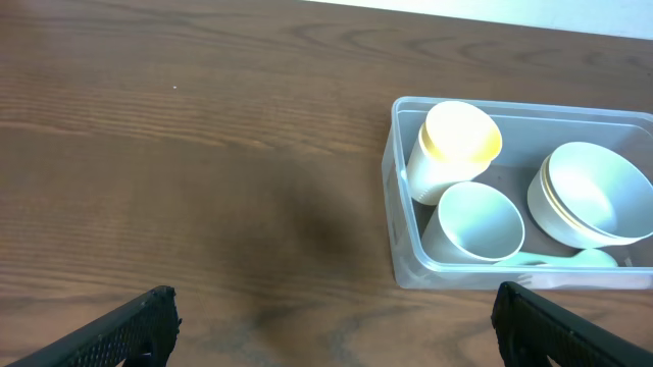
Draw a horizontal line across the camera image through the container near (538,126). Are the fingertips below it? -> Yes
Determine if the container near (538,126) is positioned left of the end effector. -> No
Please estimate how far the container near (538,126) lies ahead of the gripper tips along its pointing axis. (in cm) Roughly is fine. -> 30 centimetres
